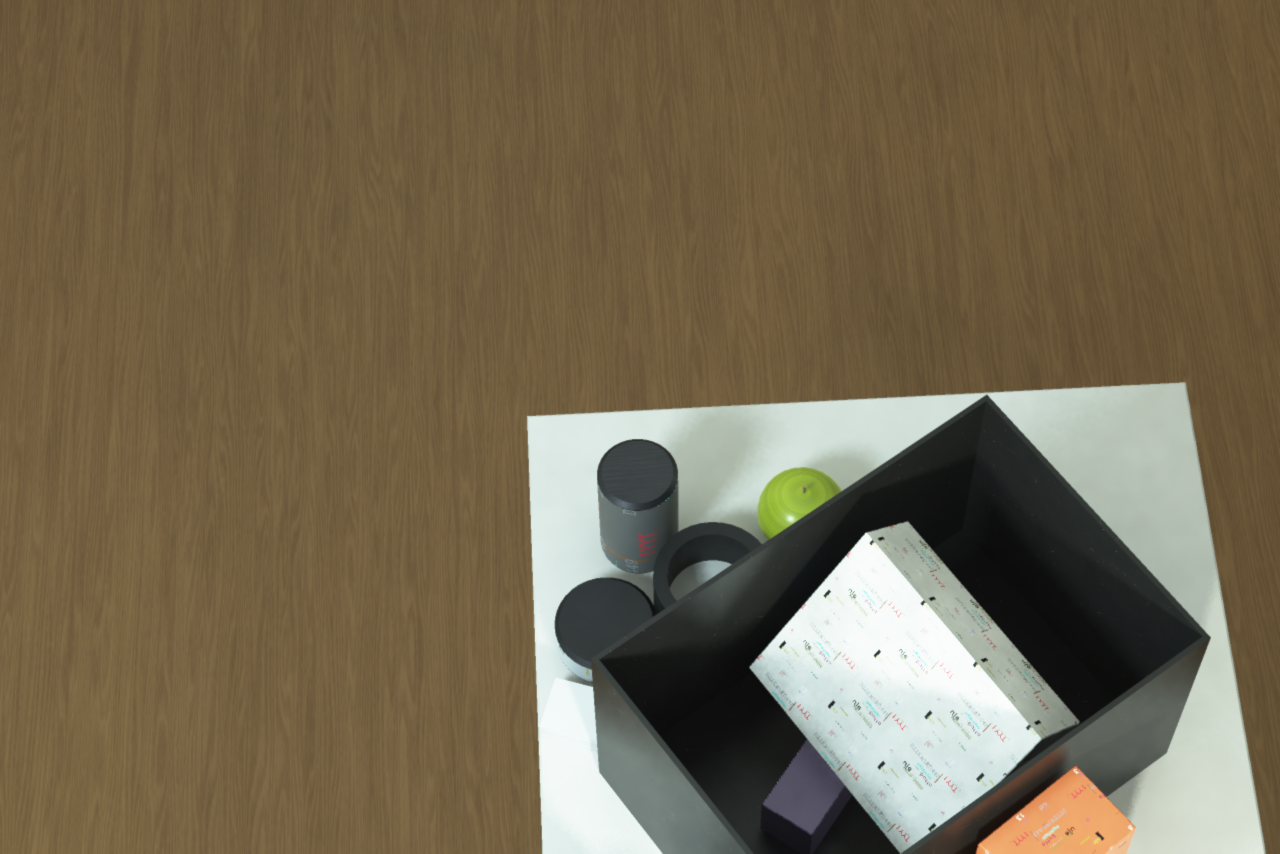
The distance between the lens and the surface at [523, 484] is 3.20 meters.
The depth of the box seen at [908, 686] is 2.12 meters.
In camera coordinates, the can seen at [637, 503] has a depth of 2.25 meters.
Along the camera's viewing axis, the surface at [36, 77] is 3.50 meters out.
Measured from the camera, the closer of the surface at [522, 707] and the surface at [641, 500] is the surface at [641, 500].
The box seen at [908, 686] and the can seen at [637, 503] are 0.28 meters apart.
From where the picture was taken, the surface at [794, 334] is about 3.30 meters away.
